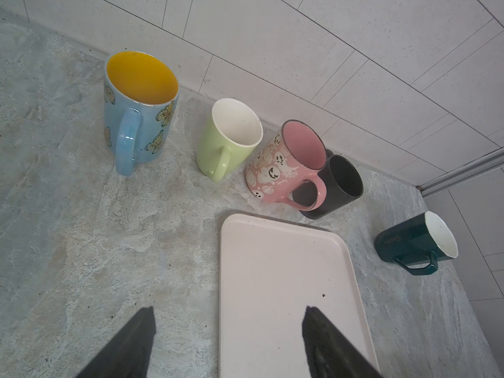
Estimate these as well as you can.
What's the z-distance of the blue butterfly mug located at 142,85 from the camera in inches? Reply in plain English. The range from the camera to the blue butterfly mug located at 142,85 is 12.1 inches.
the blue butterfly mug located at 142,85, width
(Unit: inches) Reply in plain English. To fit around the blue butterfly mug located at 142,85, the fingers should spread 3.2 inches.
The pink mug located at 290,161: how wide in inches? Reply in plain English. To fit around the pink mug located at 290,161, the fingers should spread 4.5 inches.
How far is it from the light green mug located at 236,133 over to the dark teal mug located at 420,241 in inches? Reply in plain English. Measured point to point, the light green mug located at 236,133 and the dark teal mug located at 420,241 are 15.2 inches apart.
